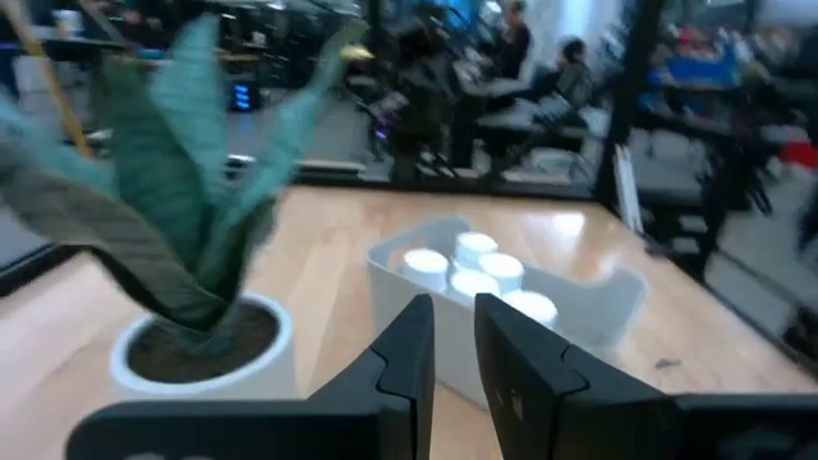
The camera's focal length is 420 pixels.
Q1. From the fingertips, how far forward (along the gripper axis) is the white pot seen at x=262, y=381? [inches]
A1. 3.5 inches

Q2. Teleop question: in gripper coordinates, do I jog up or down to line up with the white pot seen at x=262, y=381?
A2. down

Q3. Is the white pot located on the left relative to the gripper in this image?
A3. yes

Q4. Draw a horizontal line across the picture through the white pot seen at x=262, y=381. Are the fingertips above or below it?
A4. above

